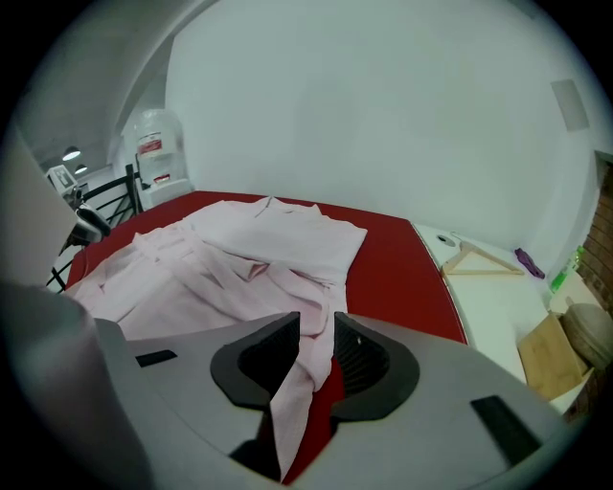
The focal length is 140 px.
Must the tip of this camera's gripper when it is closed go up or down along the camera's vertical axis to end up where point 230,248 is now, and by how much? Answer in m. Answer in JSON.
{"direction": "up", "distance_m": 0.044}

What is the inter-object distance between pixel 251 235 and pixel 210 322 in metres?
0.199

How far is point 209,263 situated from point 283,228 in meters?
0.182

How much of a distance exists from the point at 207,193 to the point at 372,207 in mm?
827

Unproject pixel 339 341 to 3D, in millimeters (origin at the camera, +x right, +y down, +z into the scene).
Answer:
(20, 73, 96)

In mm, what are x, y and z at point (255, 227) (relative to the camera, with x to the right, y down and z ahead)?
(-142, -40, 342)

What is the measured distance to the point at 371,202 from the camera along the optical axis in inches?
19.45

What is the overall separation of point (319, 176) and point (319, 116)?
21.7 cm

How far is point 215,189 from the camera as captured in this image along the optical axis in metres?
0.711

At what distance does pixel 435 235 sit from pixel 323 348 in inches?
18.06

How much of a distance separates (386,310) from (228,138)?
0.851 metres

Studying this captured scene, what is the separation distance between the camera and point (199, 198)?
603mm

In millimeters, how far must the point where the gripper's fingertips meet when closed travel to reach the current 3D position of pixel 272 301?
79

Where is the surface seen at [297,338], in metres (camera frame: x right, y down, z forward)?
(-0.012, 0.071, 0.097)

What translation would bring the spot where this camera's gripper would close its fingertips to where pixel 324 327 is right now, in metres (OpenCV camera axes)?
(0.019, 0.035, 0.032)

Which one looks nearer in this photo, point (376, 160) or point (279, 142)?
point (376, 160)

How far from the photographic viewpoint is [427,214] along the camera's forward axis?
0.436 meters

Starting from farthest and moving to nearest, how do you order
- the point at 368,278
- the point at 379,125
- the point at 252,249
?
the point at 379,125 > the point at 252,249 > the point at 368,278

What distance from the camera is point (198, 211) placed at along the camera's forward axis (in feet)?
1.256

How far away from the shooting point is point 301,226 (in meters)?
0.355

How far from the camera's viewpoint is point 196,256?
23.0 centimetres

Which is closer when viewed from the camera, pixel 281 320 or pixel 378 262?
pixel 281 320

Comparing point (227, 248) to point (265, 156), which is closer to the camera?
point (227, 248)

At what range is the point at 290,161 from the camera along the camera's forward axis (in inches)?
20.36

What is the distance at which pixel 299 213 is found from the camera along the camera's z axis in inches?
16.97

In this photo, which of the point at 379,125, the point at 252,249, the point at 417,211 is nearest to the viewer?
the point at 252,249

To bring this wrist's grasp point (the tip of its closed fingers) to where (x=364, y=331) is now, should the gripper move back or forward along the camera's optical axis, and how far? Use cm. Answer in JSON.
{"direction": "back", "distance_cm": 3.0}
